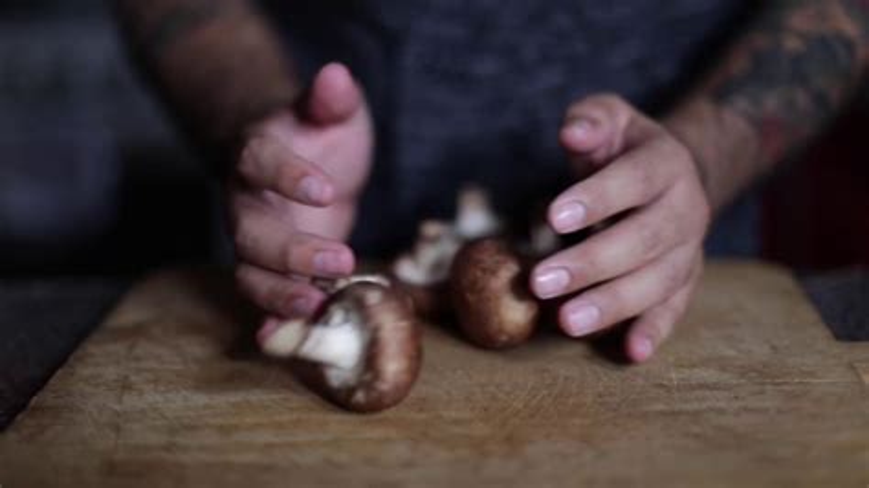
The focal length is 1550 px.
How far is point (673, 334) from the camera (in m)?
0.70
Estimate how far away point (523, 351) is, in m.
0.68
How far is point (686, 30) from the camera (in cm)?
87.9
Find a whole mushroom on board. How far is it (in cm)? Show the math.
Position in the image: (356, 345)
Edges: (263, 332), (420, 354)
Span in the image = √((420 − 263)² + (354 − 332)²) = 159 px
True span ≈ 6.5 cm
Distance from the camera = focal length × true span / span in the image = 1550 × 6.5 / 159 = 63.4 cm
